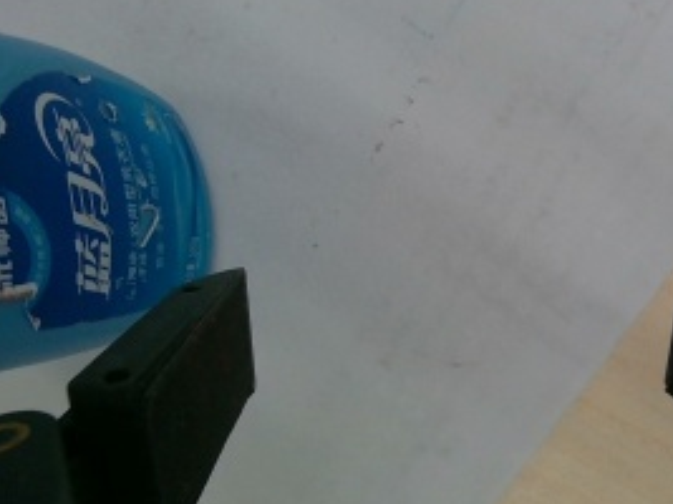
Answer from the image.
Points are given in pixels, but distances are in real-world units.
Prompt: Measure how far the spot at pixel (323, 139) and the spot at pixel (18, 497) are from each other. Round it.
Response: 17 centimeters

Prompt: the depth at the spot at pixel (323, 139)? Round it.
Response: 21 centimeters

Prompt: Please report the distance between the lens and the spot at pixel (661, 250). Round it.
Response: 19 centimeters

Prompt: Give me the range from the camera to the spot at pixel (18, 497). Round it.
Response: 6 centimeters

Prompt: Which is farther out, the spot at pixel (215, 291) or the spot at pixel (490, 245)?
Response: the spot at pixel (490, 245)

